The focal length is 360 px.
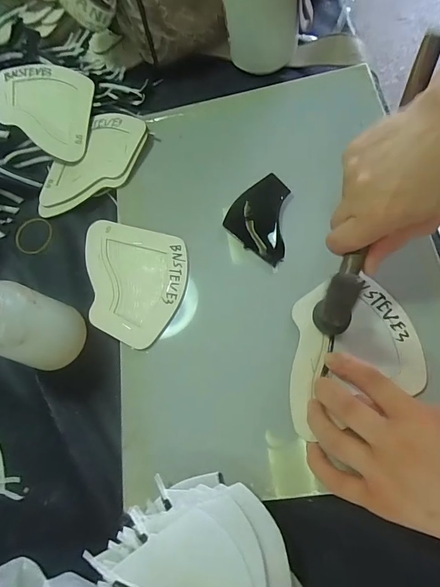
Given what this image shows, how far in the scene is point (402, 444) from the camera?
22.6cm

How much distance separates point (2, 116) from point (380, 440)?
499mm

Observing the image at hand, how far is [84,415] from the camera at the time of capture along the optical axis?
33.5 centimetres

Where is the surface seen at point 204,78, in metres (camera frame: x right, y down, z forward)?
(-0.019, -0.269, 0.455)

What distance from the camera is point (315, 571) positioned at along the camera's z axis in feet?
0.875

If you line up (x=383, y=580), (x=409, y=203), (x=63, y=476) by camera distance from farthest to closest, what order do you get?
(x=63, y=476)
(x=383, y=580)
(x=409, y=203)

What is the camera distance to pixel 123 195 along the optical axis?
0.389m

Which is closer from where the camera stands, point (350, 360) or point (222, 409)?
point (350, 360)

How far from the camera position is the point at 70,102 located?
0.432 metres

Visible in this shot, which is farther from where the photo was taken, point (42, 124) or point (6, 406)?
point (42, 124)

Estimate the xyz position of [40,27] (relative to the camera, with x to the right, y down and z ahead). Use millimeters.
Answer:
(-240, -357, 489)

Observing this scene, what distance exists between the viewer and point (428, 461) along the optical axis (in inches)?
8.71

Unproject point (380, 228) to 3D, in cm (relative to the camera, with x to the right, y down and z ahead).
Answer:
(10.8, -4.4, 24.5)

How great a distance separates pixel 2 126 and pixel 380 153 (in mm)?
418

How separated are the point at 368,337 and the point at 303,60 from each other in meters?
0.343

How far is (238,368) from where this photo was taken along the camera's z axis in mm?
329

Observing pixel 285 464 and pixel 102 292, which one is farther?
pixel 102 292

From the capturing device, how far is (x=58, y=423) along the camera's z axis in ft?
1.104

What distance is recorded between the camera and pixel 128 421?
314mm

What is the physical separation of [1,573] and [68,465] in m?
0.086

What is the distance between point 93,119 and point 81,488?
0.394 meters

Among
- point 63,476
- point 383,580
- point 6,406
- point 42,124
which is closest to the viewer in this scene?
point 383,580

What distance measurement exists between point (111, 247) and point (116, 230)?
0.73 inches
